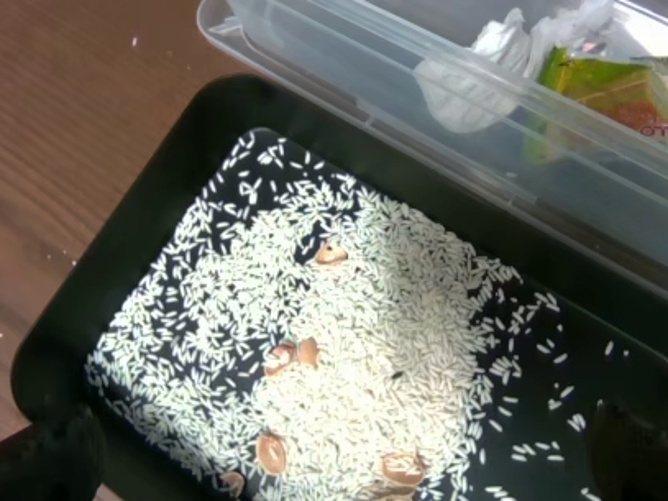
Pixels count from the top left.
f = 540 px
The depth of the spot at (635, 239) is 23.0 centimetres.
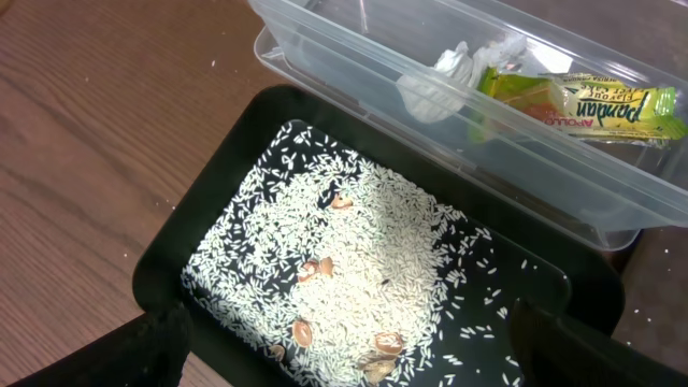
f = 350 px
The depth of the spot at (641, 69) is 25.9 centimetres.
